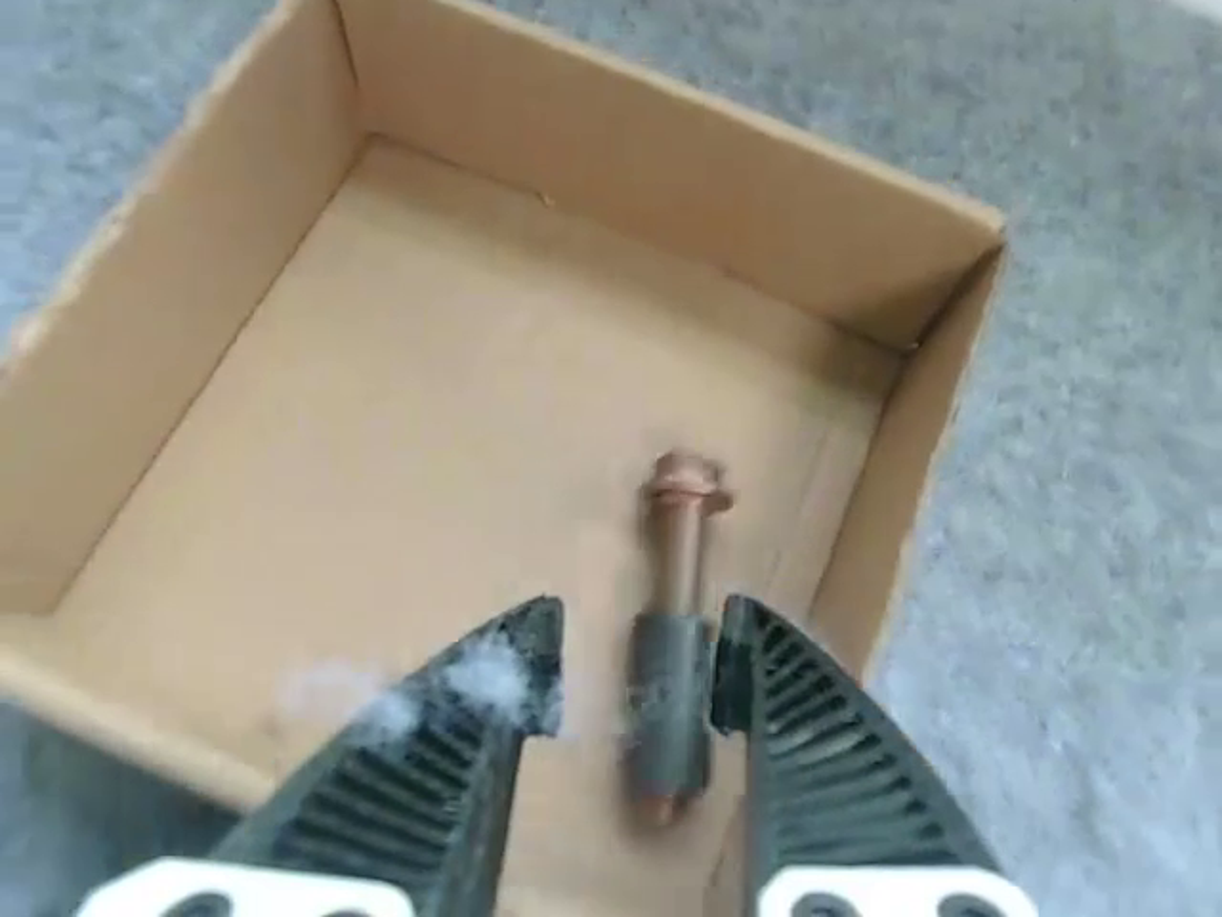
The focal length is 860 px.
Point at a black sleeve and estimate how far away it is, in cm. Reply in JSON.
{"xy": [669, 669], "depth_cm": 17.8}
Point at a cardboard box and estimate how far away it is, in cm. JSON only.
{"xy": [231, 344], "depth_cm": 20.3}
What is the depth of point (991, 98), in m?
0.24
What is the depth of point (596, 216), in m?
0.22
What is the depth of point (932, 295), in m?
0.19
